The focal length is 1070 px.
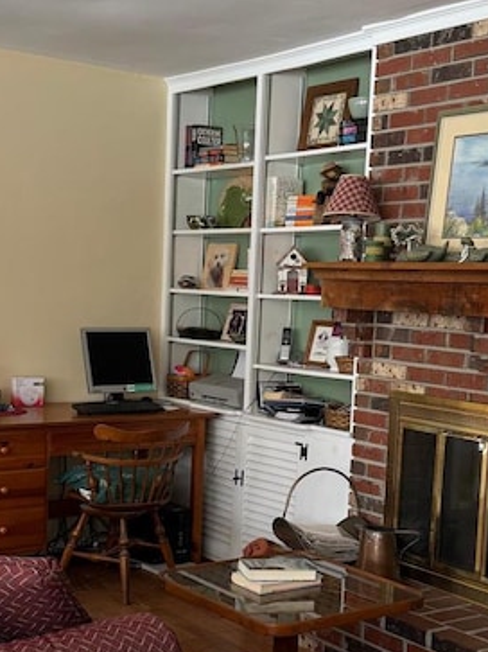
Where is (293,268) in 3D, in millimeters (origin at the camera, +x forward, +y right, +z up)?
(4824, 219, 251)

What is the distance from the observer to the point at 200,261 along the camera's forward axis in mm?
5555

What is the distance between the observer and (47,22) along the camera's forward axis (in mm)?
4354

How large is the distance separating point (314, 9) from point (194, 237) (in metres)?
1.76

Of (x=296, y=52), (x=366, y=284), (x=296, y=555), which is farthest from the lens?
(x=296, y=52)

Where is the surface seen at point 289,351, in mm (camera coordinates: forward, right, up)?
(4976, 211, -120)

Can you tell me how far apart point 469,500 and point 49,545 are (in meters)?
2.09

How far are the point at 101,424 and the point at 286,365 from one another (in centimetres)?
86

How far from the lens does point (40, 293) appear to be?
5.13m

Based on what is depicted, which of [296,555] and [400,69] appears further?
[400,69]

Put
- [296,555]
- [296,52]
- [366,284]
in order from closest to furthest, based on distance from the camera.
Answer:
1. [296,555]
2. [366,284]
3. [296,52]

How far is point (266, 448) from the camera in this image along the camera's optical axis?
4.79 metres

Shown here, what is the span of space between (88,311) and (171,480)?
991 mm

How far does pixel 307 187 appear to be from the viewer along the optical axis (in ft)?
16.2

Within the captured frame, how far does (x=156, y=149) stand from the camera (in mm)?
5489

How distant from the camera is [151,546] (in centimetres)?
475

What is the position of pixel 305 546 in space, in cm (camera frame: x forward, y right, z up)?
(358, 21, -75)

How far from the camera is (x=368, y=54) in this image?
4.57m

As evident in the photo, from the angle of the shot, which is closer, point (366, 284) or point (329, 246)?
point (366, 284)

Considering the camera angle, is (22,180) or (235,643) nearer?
(235,643)

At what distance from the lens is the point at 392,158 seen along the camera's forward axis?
4154 millimetres

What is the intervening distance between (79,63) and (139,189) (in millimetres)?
665

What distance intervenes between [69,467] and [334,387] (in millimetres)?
1291
